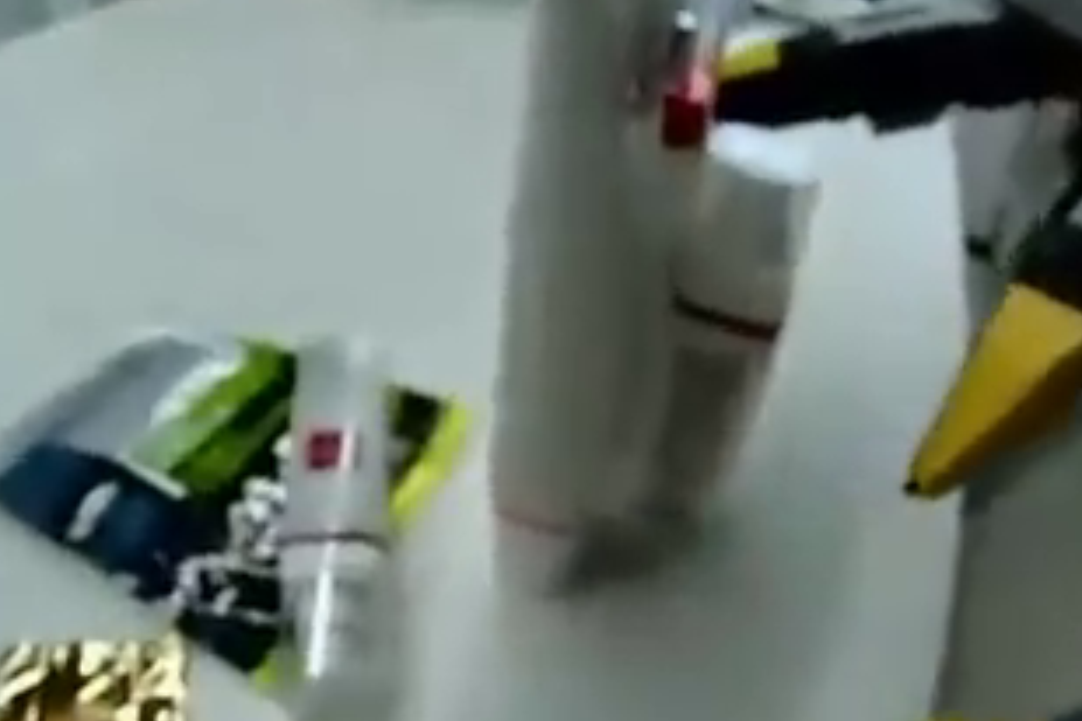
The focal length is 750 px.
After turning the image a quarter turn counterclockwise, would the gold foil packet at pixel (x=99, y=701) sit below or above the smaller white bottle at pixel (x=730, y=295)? below
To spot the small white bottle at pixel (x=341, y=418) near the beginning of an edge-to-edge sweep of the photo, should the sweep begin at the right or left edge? left
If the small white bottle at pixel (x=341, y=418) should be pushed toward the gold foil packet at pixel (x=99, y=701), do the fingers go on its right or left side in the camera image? right
